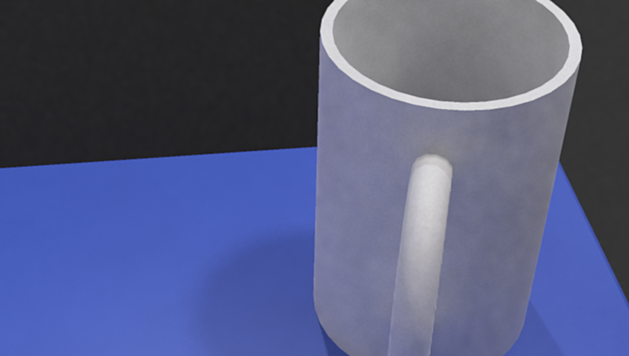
Input: How far is the mug near x=435, y=156 from me, looking through this camera (centimetres)?
Output: The mug near x=435, y=156 appears at a camera distance of 25.6 centimetres.
Input: Depth of pixel x=369, y=144 from the viewer (centimetres)?
Output: The photo places pixel x=369, y=144 at a depth of 26.4 centimetres.
Input: What's the depth to pixel x=174, y=285 (centimetres)?
Output: The camera sees pixel x=174, y=285 at a depth of 33.8 centimetres.
Input: How do pixel x=406, y=150 and pixel x=598, y=232 compare, which is closer to the camera?
Output: Depth-wise, of pixel x=406, y=150 and pixel x=598, y=232, the nearer is pixel x=406, y=150.
